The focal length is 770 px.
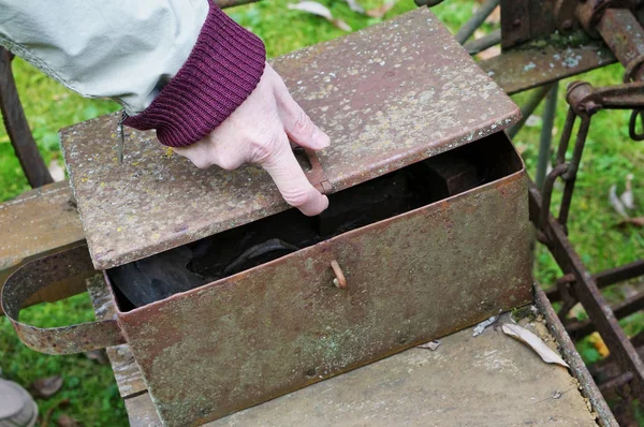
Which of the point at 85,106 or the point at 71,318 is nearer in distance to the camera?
the point at 71,318

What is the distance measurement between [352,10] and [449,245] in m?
2.64

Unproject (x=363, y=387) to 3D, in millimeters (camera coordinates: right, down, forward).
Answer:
(91, 386, 1703)

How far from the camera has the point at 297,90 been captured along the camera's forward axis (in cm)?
172

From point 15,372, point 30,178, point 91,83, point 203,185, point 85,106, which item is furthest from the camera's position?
point 85,106

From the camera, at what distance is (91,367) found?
2857 mm

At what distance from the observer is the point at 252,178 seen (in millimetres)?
1524

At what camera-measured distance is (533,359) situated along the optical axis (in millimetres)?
1704

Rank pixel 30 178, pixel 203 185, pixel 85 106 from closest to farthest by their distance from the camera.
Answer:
pixel 203 185, pixel 30 178, pixel 85 106

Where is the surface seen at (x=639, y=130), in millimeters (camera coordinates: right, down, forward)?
(1423, -373, 3455)

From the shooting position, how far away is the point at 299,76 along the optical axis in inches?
69.2

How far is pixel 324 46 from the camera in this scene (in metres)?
1.83

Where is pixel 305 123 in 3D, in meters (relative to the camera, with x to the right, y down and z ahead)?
(-0.03, -0.17, 1.46)

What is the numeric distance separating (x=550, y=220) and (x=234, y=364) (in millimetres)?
962

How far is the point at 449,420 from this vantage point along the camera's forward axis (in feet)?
5.34

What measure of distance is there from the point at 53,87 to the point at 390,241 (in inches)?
109

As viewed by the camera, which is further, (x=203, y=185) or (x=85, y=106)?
(x=85, y=106)

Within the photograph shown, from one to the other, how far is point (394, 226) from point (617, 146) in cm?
224

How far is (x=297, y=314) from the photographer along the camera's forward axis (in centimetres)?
156

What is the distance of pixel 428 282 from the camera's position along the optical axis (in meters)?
1.64

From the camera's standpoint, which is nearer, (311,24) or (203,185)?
(203,185)

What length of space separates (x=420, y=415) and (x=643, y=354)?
0.92 metres

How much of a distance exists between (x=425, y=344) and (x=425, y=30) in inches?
28.7
